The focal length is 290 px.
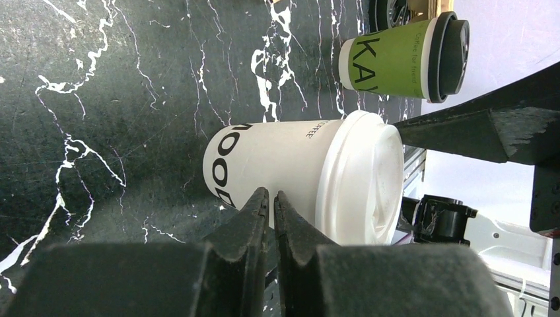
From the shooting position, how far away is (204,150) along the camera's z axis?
0.209 m

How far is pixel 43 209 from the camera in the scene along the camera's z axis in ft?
0.460

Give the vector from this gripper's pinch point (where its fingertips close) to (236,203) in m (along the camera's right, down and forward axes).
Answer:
(-0.022, 0.009, 0.034)

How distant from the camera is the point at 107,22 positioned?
14.9 cm

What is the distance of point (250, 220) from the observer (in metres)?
0.099

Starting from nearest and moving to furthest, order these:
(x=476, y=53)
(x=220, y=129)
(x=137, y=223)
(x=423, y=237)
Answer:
(x=137, y=223) < (x=220, y=129) < (x=423, y=237) < (x=476, y=53)

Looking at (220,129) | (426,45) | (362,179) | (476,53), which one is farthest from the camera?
(476,53)

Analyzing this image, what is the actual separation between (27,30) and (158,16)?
0.066 meters

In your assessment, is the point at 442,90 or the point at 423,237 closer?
the point at 442,90

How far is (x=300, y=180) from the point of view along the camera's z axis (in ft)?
0.455

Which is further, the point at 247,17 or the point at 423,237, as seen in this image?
the point at 423,237

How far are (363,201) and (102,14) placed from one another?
0.162 m

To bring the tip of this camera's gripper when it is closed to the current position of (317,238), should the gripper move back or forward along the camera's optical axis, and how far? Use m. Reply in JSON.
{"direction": "back", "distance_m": 0.066}

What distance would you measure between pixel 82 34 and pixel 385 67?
0.878ft

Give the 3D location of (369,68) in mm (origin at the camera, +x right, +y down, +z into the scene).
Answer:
(104, -102, 312)

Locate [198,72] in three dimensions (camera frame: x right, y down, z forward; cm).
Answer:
(-5.3, -6.1, 19.6)

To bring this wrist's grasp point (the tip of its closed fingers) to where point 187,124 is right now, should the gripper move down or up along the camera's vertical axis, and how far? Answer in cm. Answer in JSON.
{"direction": "up", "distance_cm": 4.3}

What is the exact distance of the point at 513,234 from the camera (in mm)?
388

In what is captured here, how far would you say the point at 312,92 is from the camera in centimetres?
30.6

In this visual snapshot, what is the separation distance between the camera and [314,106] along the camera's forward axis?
31.3cm

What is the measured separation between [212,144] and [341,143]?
0.102 meters

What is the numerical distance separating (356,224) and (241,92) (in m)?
0.144

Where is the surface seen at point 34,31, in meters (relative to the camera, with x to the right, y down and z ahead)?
(-0.109, -0.059, 0.128)

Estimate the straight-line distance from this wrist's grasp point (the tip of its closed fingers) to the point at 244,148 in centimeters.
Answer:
4.1

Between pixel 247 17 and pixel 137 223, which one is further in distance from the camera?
pixel 247 17

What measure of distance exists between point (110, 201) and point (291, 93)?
0.183m

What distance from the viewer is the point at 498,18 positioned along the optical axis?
558 mm
